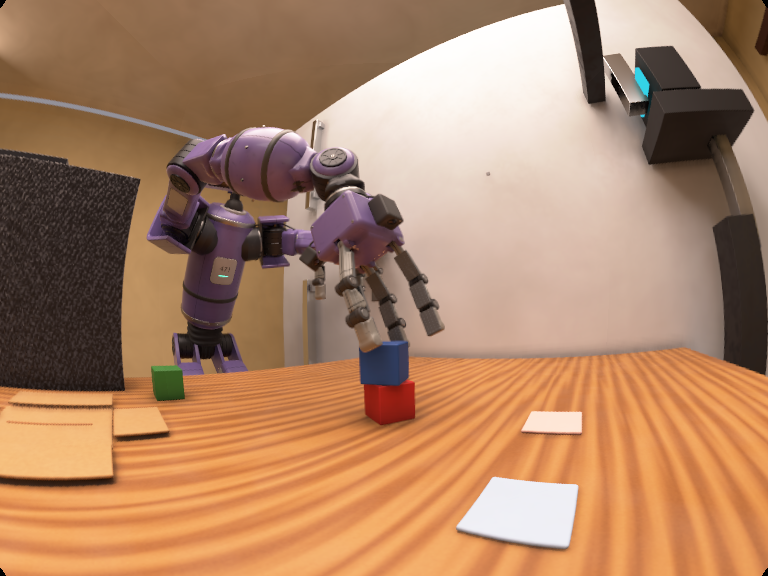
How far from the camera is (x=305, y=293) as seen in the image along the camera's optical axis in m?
1.181

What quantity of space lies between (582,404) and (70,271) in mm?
725

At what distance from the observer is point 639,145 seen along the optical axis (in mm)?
482

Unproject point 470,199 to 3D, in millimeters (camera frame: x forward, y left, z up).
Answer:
(806, -260, 266)

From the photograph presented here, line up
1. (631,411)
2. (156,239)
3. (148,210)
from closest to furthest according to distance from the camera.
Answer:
(631,411) → (156,239) → (148,210)

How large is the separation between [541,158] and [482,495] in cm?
82.4

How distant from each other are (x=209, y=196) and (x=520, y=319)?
287.9cm

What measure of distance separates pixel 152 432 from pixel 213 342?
3.026ft

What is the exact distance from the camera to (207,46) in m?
1.189

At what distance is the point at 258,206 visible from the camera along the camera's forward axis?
2856 millimetres

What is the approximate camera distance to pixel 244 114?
2.021 meters

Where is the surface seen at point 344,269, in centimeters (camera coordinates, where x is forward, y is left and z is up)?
(29.9, 4.2, 2.0)

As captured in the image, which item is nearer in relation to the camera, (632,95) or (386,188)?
(632,95)

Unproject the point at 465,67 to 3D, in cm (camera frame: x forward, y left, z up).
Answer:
(82.5, -30.7, 83.1)

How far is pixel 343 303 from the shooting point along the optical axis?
1100mm

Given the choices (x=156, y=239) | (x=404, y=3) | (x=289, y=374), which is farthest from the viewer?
(x=404, y=3)

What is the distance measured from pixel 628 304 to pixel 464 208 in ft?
1.770

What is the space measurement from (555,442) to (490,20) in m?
2.152

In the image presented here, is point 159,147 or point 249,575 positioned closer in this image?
point 249,575

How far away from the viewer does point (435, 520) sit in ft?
0.390

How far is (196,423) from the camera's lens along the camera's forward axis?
0.797 ft

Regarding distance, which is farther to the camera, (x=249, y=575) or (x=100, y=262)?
(x=100, y=262)

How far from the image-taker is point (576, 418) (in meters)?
0.221
